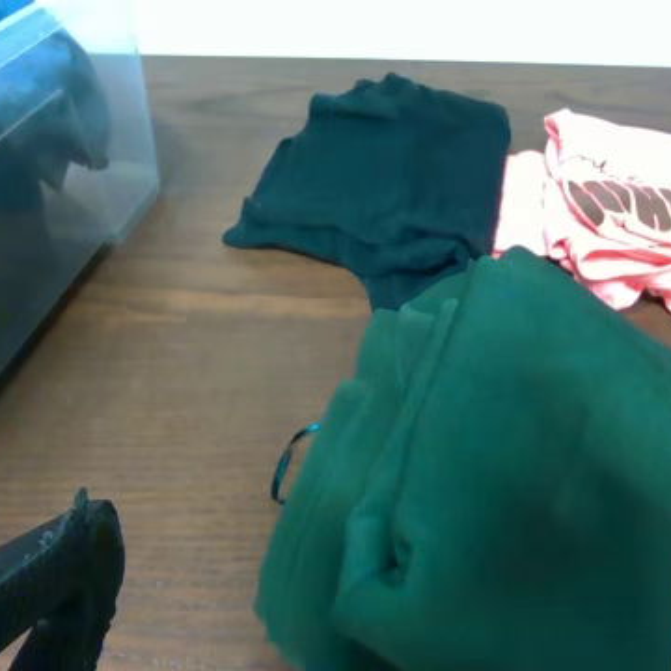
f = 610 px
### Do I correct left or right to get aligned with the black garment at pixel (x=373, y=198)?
left

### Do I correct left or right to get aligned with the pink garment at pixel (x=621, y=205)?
right

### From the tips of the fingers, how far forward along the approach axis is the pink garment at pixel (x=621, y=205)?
About 25.0 cm, forward only.

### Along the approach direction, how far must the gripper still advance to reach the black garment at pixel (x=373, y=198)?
29.3 cm in the pointing direction.

